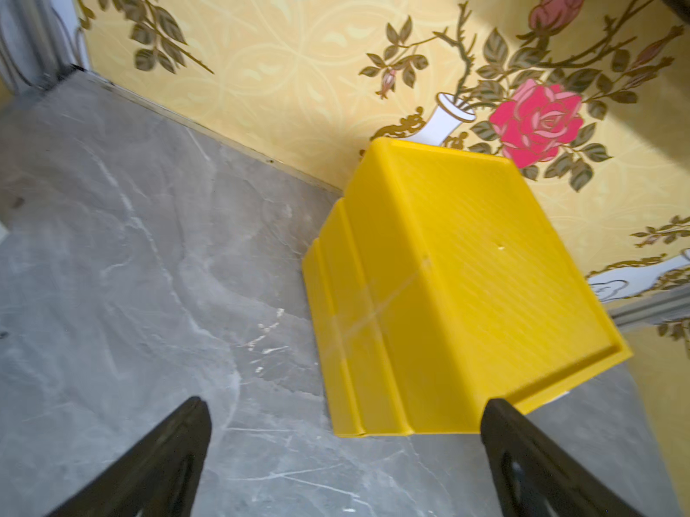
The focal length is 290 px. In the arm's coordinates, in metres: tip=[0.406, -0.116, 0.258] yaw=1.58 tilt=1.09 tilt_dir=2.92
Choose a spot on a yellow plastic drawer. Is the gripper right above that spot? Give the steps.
Yellow plastic drawer: pixel (458, 313)
Going straight down, the gripper lands at: (241, 437)
Offset right in the image ≈ 0.095 m
Offset up in the image ≈ 0.059 m
Image right, in the arm's axes = (cos(yaw), sin(yaw)) = (cos(1.58), sin(1.58)) = (-0.009, 1.000)
Image up, in the arm's axes = (-sin(yaw), cos(yaw)) = (-1.000, -0.009)
Move = offset right * image right + offset up * image up = 0.095 * (-0.009, 1.000) + 0.059 * (-1.000, -0.009) = (-0.060, 0.094) m
Target = tip + move = (0.406, -0.116) + (-0.060, 0.094) = (0.346, -0.022) m
Distance to move = sqrt((-0.060)^2 + 0.094^2) = 0.112 m
Lined up (within 0.02 m)? 0.112 >= 0.02, so no
